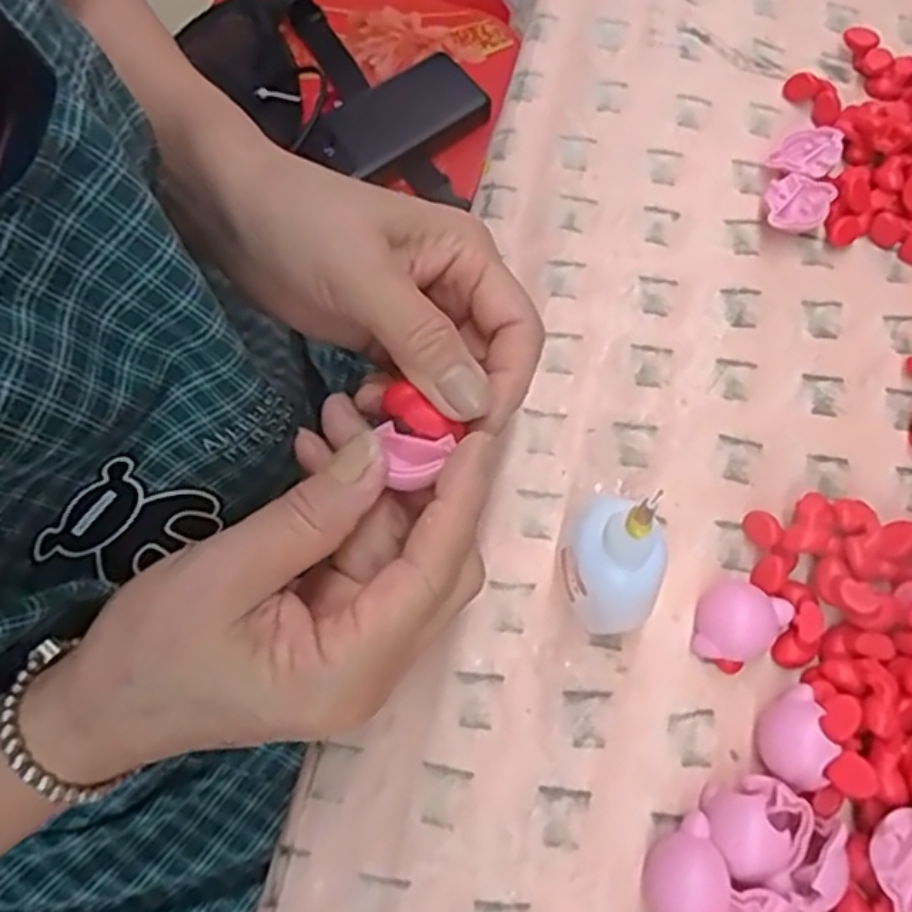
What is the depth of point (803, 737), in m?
0.275
